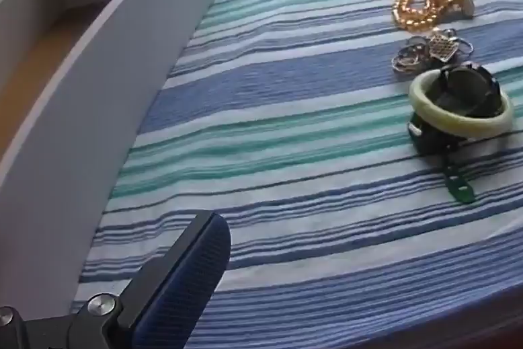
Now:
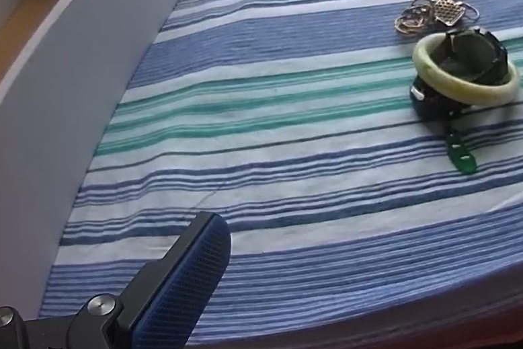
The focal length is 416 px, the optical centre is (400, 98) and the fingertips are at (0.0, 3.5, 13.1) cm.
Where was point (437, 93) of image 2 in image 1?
[434, 129]
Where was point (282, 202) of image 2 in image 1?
[290, 238]
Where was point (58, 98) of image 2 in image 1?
[74, 144]
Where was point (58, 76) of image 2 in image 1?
[73, 124]
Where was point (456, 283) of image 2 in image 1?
[457, 307]
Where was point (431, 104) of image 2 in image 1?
[429, 139]
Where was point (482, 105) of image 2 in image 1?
[477, 137]
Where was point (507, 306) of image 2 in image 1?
[509, 326]
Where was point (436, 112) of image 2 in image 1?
[434, 146]
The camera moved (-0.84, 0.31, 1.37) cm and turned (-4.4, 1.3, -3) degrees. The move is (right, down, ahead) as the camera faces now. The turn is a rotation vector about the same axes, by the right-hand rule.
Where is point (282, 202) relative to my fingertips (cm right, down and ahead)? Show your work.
Same point in image 1: (290, 238)
Lens distortion: too large to triangulate
Estimated depth ≈ 23.8 cm
Right of the camera ≈ -7.1 cm
Down from the camera ≈ 6.3 cm
Offset = (right, down, depth) - fingertips = (-7.1, 6.3, 23.8) - (0.0, 3.5, 13.1) = (-7.1, 2.8, 10.7) cm
Is that point where the fingertips would close? no
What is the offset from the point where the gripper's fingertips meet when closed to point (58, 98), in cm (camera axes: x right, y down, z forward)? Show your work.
Same point in image 1: (74, 144)
Lens distortion: too large to triangulate
Estimated depth ≈ 21.0 cm
Right of the camera ≈ -23.1 cm
Down from the camera ≈ 0.0 cm
Offset = (right, down, depth) - fingertips = (-23.1, 0.0, 21.0) - (0.0, 3.5, 13.1) = (-23.1, -3.5, 7.9) cm
Is that point where the fingertips would close? no
